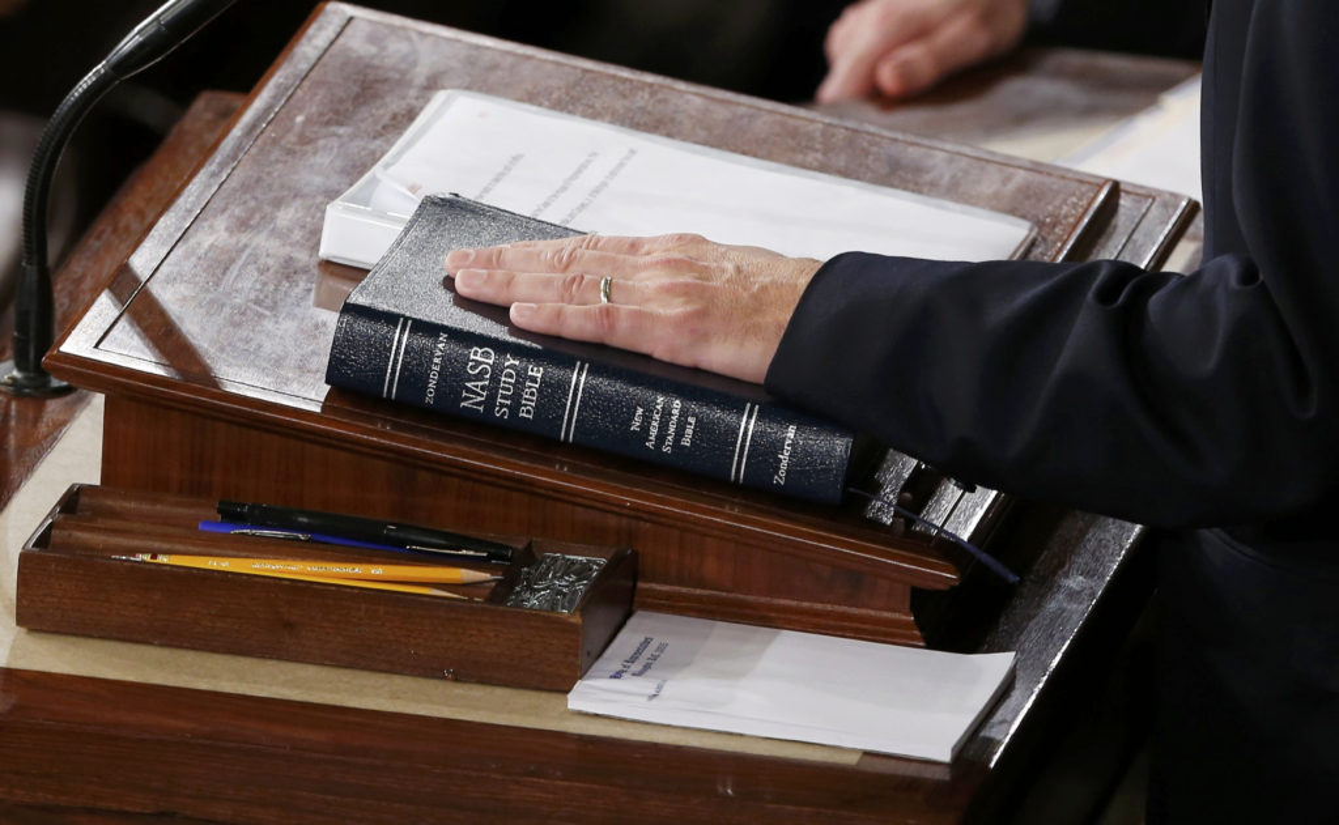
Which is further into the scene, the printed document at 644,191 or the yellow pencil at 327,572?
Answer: printed document
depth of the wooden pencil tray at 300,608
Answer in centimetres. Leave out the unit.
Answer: 111.2
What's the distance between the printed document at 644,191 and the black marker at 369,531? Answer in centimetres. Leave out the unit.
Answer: 27.3
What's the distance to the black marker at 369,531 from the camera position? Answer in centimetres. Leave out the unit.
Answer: 113.5
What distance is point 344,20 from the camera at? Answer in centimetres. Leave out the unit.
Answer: 151.7
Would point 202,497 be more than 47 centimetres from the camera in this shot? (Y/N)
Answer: Y
